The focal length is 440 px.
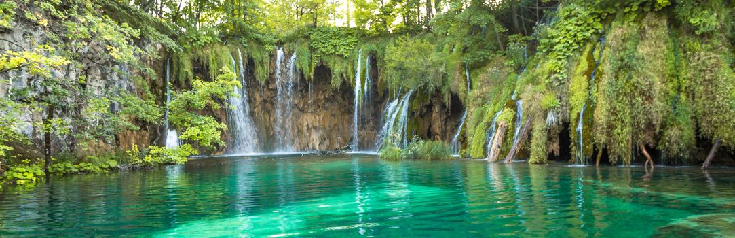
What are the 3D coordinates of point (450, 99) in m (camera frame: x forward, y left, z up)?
(19.45, -3.71, 0.86)

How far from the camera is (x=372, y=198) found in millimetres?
6266

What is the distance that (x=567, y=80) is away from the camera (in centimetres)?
1232

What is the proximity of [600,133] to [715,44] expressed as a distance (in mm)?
3206

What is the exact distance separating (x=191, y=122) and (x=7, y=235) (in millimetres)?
9675

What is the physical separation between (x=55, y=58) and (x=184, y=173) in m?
4.43

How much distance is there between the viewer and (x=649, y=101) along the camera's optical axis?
1030 cm

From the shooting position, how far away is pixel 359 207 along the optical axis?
18.1 ft

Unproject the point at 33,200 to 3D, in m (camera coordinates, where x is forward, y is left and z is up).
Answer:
(6.52, 4.97, -1.22)

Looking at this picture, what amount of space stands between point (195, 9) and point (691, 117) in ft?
77.5

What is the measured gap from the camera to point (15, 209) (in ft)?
19.0

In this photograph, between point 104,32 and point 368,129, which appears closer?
point 104,32

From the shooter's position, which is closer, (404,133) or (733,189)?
(733,189)

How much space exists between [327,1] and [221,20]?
27.4 ft

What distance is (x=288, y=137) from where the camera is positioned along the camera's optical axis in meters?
26.8

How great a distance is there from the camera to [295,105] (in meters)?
26.5

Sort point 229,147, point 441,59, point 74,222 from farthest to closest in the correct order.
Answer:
point 229,147 → point 441,59 → point 74,222

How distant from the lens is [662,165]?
10344 millimetres

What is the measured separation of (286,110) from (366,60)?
588cm

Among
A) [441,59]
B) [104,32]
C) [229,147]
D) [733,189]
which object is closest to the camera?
[733,189]

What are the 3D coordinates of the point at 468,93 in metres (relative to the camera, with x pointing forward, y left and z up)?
(17.19, -3.97, 1.00)

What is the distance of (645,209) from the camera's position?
474cm
